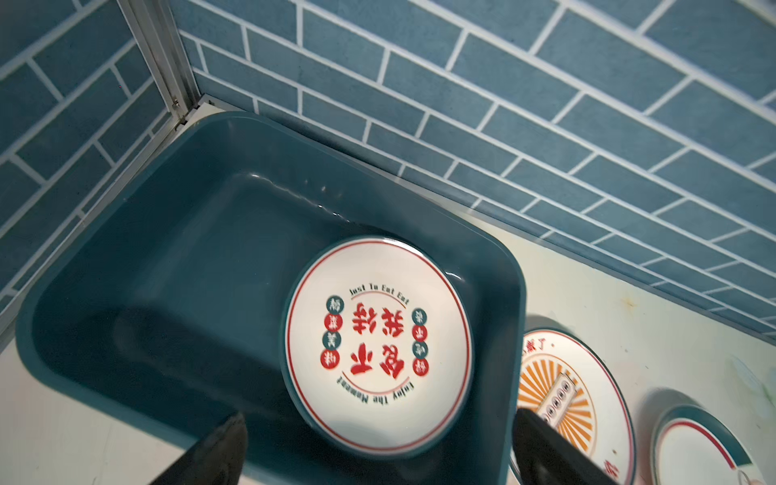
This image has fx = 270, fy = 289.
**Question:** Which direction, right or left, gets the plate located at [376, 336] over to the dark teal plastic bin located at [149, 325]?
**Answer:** left

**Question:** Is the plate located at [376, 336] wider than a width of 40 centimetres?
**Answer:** no

